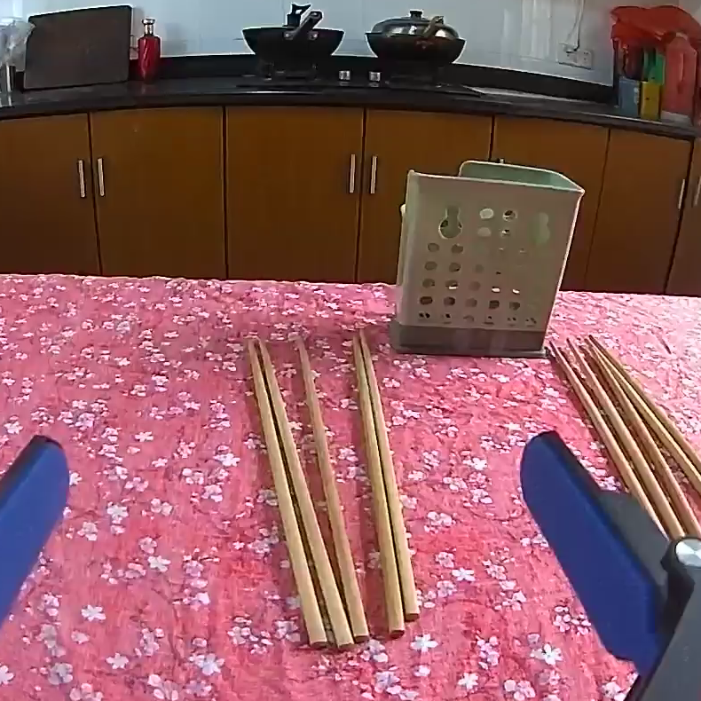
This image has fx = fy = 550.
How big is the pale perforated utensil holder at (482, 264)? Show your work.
Real size ≈ 15.5 cm
Edges: (476, 355), (497, 161)
Size in pixels = √((497 - 476)² + (355 - 161)²) = 195 px
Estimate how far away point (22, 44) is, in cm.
167.3
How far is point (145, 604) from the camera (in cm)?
20.4
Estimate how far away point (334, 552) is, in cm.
24.1
